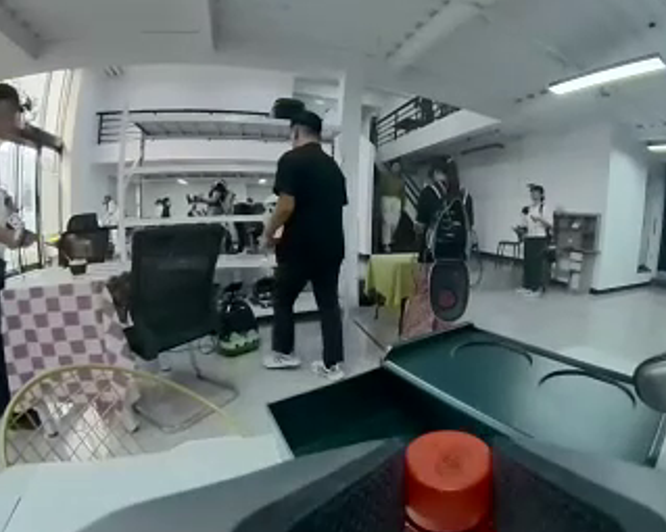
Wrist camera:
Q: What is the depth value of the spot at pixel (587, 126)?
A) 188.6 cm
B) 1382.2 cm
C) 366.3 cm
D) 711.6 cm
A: C
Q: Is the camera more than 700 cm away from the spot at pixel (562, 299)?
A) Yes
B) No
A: B
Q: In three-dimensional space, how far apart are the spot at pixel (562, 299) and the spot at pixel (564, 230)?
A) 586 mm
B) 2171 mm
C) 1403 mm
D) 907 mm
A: C
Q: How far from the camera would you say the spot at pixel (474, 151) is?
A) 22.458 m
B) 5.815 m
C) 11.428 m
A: B
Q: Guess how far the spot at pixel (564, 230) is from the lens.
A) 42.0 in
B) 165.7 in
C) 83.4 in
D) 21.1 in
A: B
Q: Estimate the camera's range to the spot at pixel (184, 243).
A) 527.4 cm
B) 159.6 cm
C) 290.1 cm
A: B
